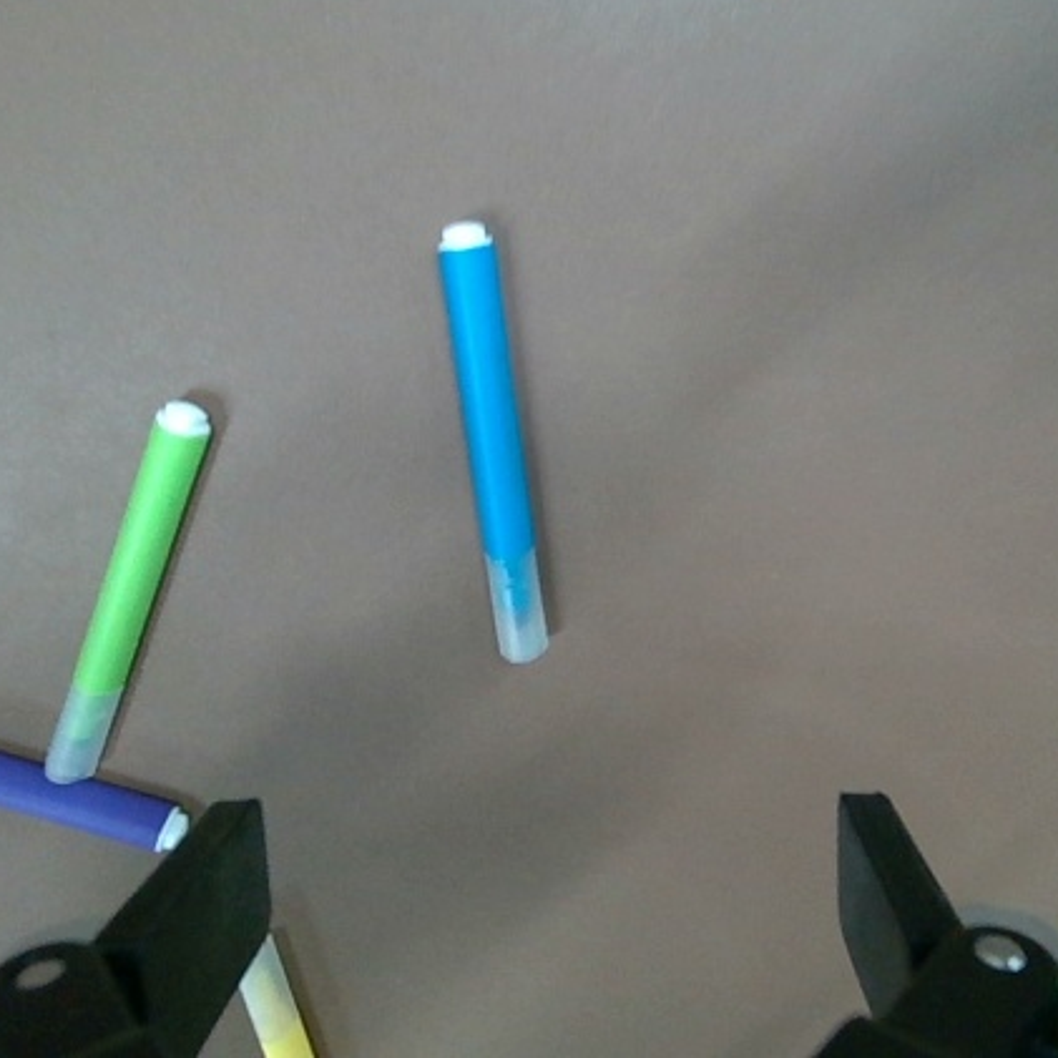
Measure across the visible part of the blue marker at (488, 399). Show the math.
Real span ≈ 13.5 cm
Edges: (463, 222), (526, 662)
Span in pixels = √((526 − 463)² + (662 − 222)²) = 444 px
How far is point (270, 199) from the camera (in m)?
0.273
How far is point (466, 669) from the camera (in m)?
0.316
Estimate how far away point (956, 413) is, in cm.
29.8
